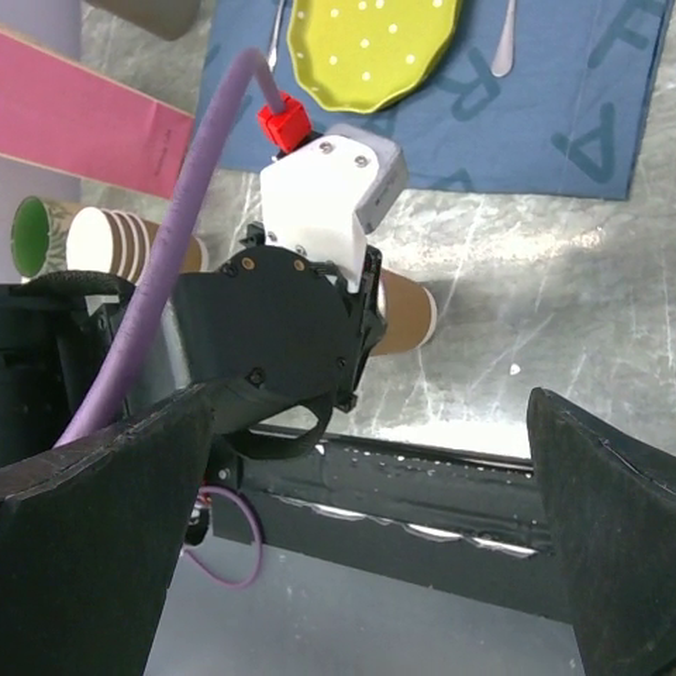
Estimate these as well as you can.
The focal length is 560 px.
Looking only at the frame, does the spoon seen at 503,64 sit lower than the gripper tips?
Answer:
no
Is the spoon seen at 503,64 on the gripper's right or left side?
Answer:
right
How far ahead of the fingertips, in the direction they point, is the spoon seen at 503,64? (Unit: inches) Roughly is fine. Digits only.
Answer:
15
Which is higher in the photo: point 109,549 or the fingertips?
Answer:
the fingertips
